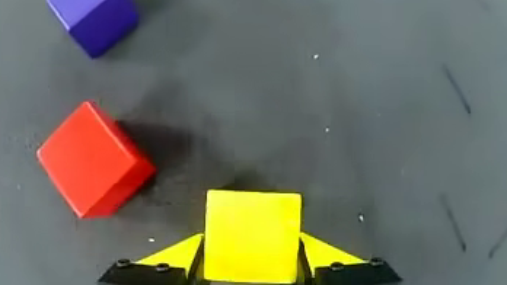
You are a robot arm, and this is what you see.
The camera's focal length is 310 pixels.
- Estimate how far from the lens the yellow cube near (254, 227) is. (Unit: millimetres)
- I'd say 95 millimetres.
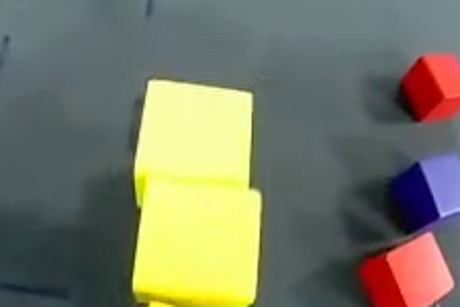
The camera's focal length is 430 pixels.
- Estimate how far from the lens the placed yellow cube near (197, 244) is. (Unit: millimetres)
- I'd say 107 millimetres.
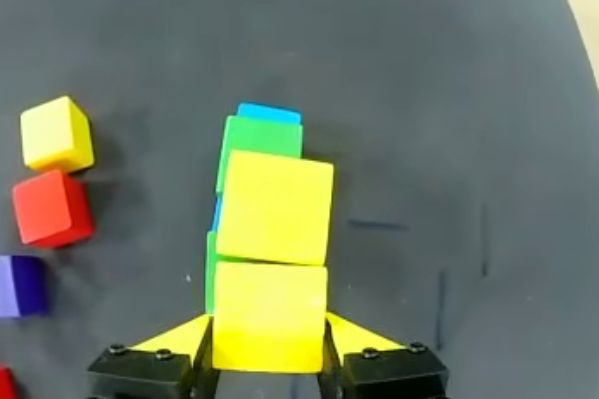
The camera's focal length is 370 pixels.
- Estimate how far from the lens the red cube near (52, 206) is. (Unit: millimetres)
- I'd say 146 millimetres.
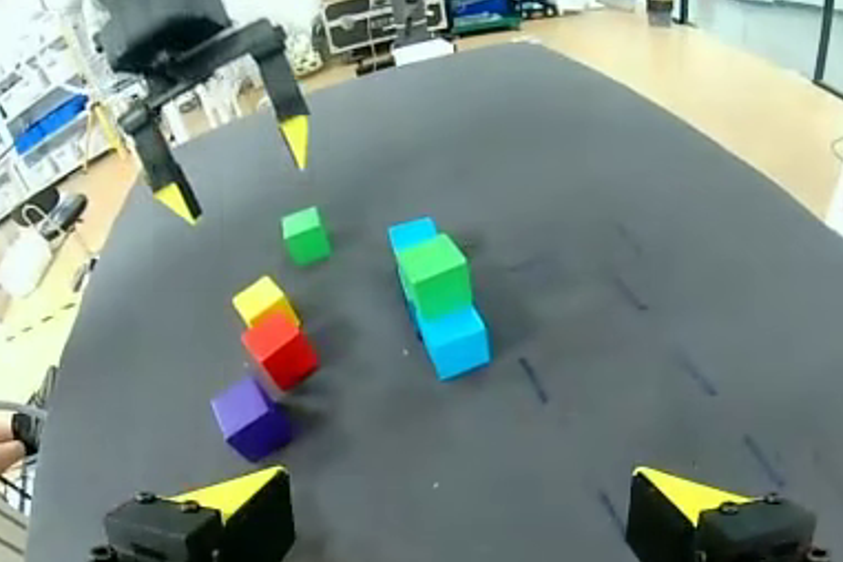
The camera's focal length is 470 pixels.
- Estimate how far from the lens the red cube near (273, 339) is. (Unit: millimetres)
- I'd say 253 millimetres.
